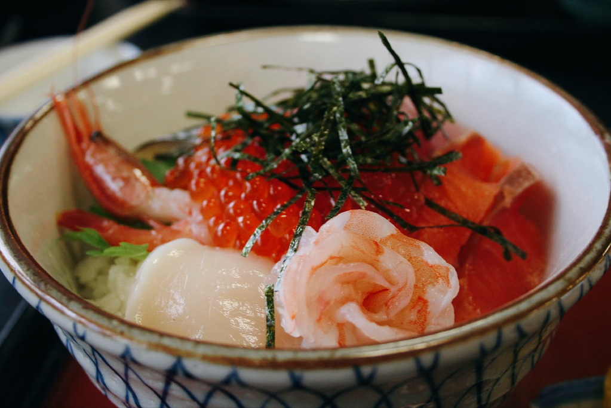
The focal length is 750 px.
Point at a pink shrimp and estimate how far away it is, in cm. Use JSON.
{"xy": [364, 284], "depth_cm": 17.9}
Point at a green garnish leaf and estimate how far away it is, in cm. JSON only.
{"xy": [106, 246], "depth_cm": 22.8}
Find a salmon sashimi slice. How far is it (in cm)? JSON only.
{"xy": [470, 192], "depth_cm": 22.8}
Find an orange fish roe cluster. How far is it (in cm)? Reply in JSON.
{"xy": [239, 198], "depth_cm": 22.0}
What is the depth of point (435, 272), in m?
0.179
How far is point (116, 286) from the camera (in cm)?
21.7
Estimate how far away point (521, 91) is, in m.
0.253
